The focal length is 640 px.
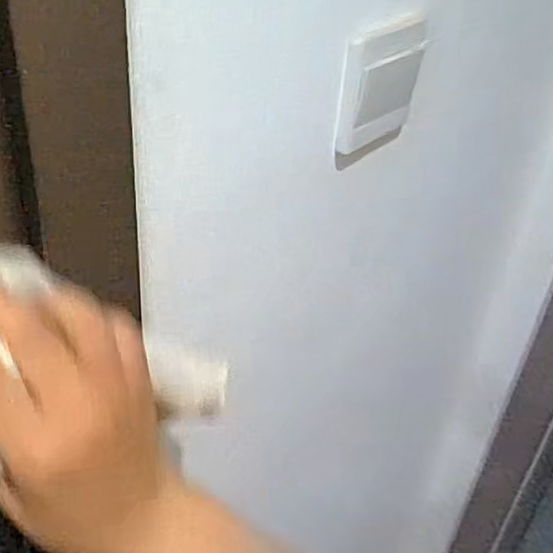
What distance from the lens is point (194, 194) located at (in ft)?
4.002

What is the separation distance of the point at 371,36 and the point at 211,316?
0.949 metres

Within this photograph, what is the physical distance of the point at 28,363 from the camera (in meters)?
0.286

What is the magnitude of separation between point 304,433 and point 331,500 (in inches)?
6.63

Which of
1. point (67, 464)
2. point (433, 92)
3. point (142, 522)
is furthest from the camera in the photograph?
point (433, 92)

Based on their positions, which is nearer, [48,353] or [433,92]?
[48,353]

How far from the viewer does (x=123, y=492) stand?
302mm

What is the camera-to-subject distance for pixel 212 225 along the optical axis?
1.245 meters

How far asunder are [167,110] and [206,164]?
0.126m

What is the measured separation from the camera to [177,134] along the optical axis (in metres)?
1.204

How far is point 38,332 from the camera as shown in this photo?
0.957 ft

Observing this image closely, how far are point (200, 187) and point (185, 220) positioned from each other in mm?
70

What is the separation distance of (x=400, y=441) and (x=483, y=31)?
750 millimetres

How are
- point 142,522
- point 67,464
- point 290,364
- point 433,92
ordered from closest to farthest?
point 67,464
point 142,522
point 433,92
point 290,364

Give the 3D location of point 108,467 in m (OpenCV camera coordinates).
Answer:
(-0.076, 0.083, 0.293)

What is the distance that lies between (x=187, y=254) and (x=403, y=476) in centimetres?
59.2

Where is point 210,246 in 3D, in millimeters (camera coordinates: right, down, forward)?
(-135, -64, 1270)

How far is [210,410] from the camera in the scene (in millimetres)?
379

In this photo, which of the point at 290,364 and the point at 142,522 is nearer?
the point at 142,522

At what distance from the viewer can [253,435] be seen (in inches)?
53.43

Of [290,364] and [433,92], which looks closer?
[433,92]

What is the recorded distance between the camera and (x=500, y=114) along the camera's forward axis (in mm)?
935

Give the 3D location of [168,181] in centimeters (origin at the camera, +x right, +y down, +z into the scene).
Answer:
(-21.9, -19.6, 126.8)
